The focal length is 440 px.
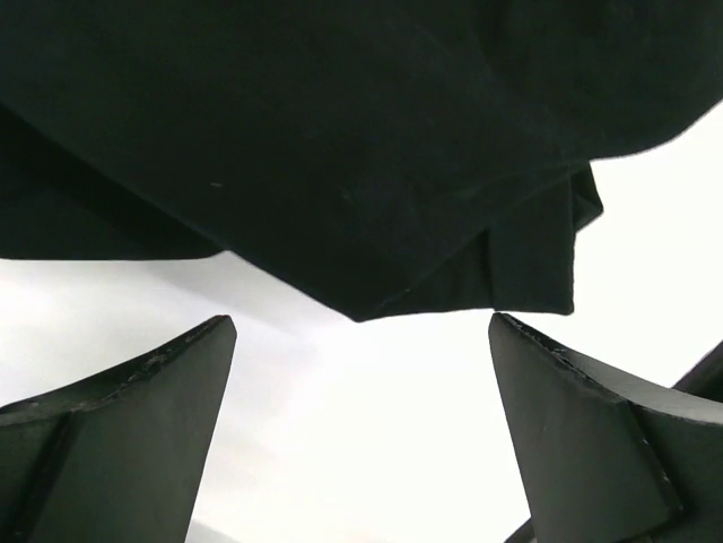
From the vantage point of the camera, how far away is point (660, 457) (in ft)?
0.213

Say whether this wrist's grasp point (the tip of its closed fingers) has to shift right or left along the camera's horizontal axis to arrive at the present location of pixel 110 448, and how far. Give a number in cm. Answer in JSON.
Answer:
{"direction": "left", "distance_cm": 4.4}

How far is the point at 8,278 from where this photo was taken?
8.12 inches

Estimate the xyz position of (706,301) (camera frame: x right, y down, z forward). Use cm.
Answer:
(17.3, 1.3, 22.2)

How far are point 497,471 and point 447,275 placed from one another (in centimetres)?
13.7

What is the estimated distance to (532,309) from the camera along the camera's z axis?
0.202 metres

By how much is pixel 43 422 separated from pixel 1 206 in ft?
0.503

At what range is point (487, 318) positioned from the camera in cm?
22.1

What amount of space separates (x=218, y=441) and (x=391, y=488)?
104 mm

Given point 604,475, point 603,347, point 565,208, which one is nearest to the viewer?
point 604,475

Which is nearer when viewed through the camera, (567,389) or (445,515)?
(567,389)

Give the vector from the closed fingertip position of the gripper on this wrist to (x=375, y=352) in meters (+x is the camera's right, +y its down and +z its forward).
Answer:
(0.007, 0.022, 0.077)

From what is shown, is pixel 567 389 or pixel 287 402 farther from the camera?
pixel 287 402

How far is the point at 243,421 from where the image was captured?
0.785 ft

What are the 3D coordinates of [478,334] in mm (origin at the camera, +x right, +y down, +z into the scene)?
(58, 30, 225)

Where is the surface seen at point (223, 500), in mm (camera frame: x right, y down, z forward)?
(-84, 134, 260)

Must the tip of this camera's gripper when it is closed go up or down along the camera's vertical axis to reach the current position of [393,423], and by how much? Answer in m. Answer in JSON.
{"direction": "down", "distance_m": 0.064}

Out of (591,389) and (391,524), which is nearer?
(591,389)

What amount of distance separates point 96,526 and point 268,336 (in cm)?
14.4

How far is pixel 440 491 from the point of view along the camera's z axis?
0.262 meters

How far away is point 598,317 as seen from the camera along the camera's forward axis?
223 mm

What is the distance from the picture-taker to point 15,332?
216mm

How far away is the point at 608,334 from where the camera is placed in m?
0.227

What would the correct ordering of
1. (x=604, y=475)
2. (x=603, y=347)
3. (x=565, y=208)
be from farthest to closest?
(x=603, y=347), (x=565, y=208), (x=604, y=475)

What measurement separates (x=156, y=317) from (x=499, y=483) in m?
0.215

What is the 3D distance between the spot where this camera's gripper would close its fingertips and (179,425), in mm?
64

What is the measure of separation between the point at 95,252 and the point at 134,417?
128 millimetres
